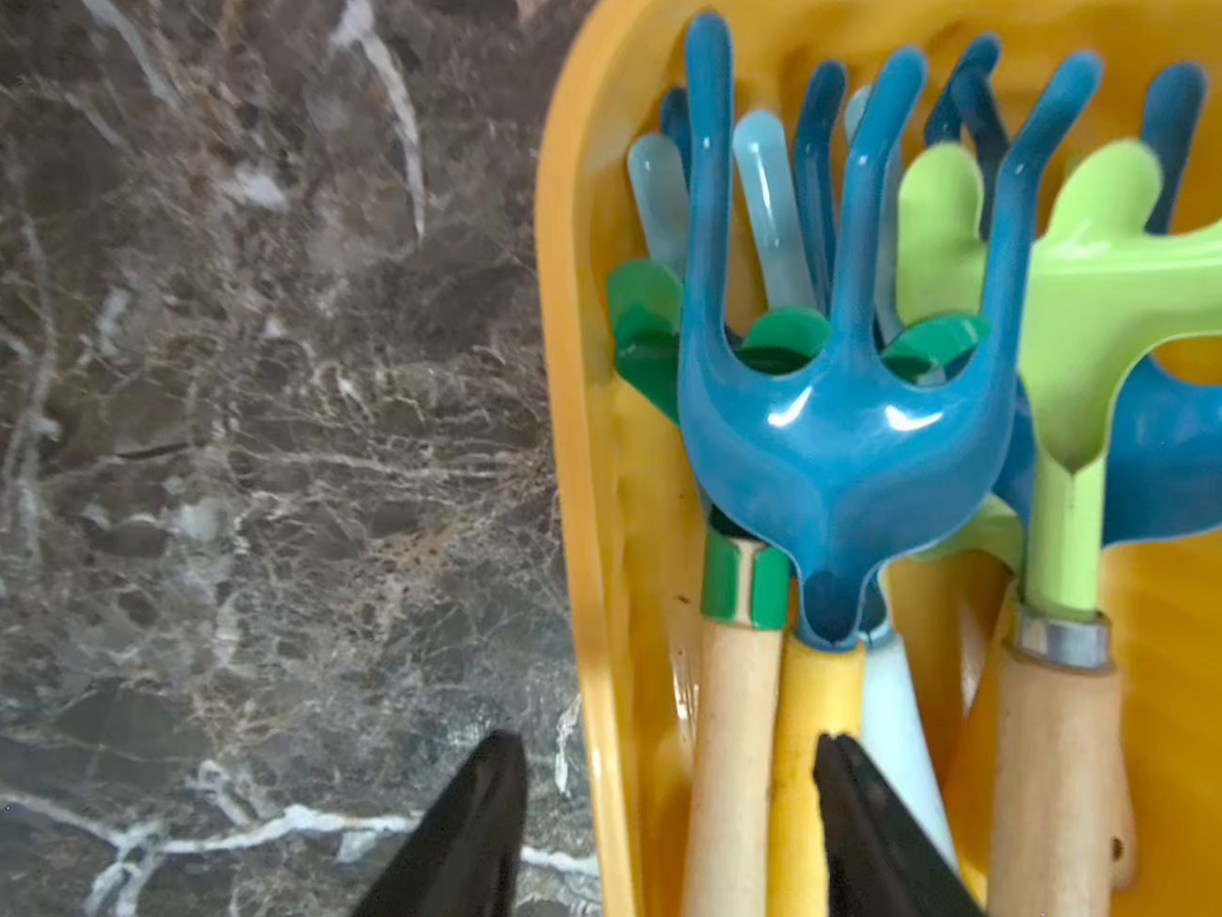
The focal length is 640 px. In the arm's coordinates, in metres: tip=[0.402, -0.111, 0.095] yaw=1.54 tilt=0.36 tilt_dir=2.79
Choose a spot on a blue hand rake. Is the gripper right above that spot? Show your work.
Blue hand rake: at (840, 434)
Where the gripper would land: (635, 561)
Offset right in the picture: about 0.030 m
Offset up in the picture: about 0.044 m
Picture right, in the arm's axes = (cos(yaw), sin(yaw)) = (cos(1.54), sin(1.54)) = (0.031, 1.000)
Picture up, in the arm's axes = (-sin(yaw), cos(yaw)) = (-1.000, 0.031)
Move = offset right * picture right + offset up * picture up = 0.030 * (0.031, 1.000) + 0.044 * (-1.000, 0.031) = (-0.043, 0.031) m
Target = tip + move = (0.402, -0.111) + (-0.043, 0.031) = (0.359, -0.080) m
Distance to move = sqrt((-0.043)^2 + 0.031^2) = 0.053 m
Lined up (within 0.02 m)? 0.053 >= 0.02, so no
